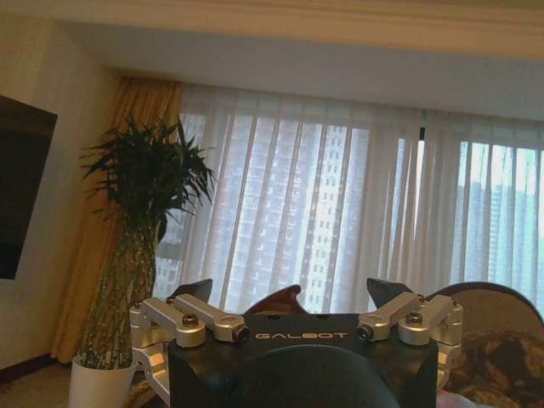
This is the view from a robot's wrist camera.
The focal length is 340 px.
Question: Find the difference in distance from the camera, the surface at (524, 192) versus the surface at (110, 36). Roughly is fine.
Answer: 0.3 m.

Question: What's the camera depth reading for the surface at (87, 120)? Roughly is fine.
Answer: 2.3 m.

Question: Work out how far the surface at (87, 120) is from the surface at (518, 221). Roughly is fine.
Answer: 3.2 m.

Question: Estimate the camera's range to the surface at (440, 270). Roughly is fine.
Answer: 2.4 m.

